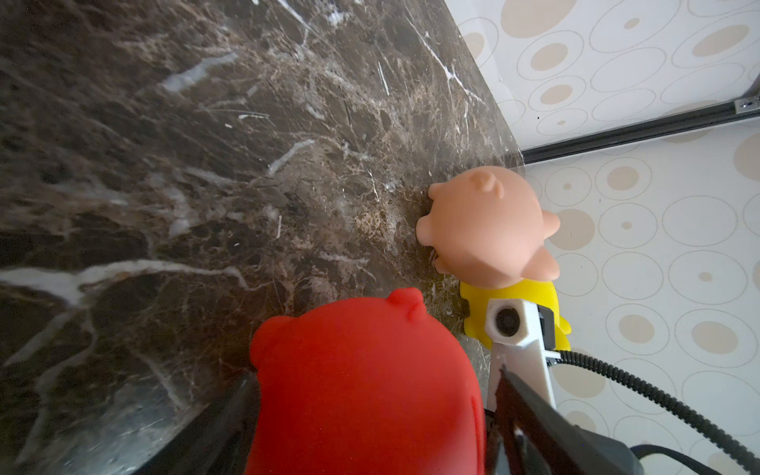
1. How far are the tips of the gripper jaws from the peach-pink piggy bank? Roughly is fine.
169 mm
